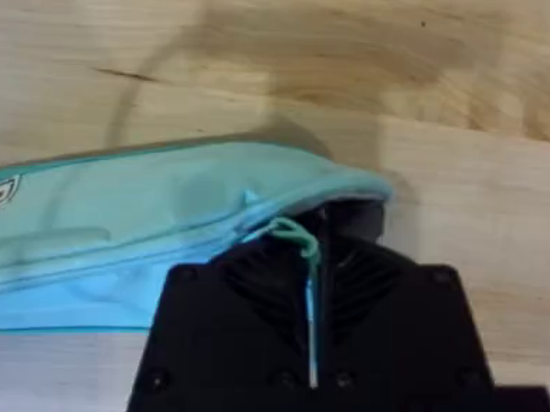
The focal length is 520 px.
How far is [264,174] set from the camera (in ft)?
0.688

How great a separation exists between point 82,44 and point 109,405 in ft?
0.659

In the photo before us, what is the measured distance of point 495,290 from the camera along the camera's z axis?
12.07 inches

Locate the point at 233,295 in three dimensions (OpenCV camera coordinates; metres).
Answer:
(-0.012, 0.026, 0.156)

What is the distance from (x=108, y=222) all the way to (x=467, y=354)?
142 millimetres

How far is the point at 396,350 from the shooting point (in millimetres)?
124

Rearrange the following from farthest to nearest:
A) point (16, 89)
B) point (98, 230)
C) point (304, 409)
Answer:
point (16, 89) → point (98, 230) → point (304, 409)

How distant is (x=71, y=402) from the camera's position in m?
0.306

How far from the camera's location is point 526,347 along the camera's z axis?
1.038 ft

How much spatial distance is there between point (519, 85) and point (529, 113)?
0.017 metres

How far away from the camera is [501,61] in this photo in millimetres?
277

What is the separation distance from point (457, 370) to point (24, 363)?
0.857 feet

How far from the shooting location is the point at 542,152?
0.949ft

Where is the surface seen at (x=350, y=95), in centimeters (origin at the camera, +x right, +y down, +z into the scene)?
(4.1, -6.0, 27.6)

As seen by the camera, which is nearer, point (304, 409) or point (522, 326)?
point (304, 409)

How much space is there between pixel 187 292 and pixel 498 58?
0.218 m

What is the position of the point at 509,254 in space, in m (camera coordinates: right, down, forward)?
(0.140, 0.029, 0.302)

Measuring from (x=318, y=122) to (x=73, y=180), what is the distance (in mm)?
126

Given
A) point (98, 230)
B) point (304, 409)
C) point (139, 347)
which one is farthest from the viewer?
point (139, 347)

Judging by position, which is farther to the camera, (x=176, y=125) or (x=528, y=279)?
(x=528, y=279)

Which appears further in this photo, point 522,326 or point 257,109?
point 522,326

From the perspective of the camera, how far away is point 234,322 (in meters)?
0.144

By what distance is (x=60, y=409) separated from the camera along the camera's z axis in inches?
12.06
